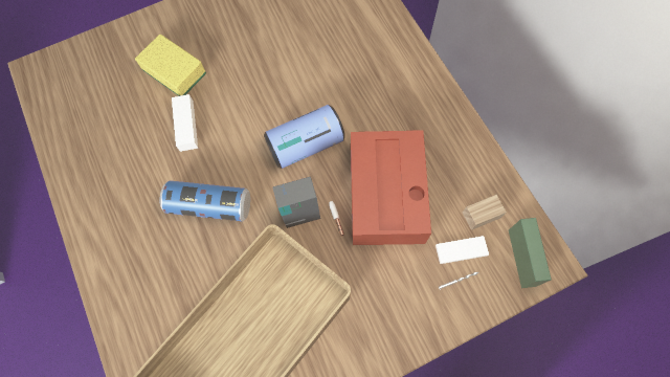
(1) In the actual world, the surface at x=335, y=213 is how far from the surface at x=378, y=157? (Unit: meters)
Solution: 0.11
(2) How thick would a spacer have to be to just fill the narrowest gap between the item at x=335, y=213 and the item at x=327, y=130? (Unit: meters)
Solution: 0.08
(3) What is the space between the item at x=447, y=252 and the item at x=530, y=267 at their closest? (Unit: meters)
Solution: 0.04
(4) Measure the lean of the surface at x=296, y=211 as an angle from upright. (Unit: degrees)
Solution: 0
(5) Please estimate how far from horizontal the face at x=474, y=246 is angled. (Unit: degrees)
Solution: 0
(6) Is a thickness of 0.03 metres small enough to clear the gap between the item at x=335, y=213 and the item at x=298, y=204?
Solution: no
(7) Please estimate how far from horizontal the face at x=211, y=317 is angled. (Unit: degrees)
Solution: 0
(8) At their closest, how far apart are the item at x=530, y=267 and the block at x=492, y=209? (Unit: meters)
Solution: 0.02
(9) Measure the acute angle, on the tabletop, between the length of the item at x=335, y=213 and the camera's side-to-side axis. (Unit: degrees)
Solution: 72
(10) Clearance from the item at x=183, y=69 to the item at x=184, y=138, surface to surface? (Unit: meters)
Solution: 0.01
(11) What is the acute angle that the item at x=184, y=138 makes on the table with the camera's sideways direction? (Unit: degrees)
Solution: 79
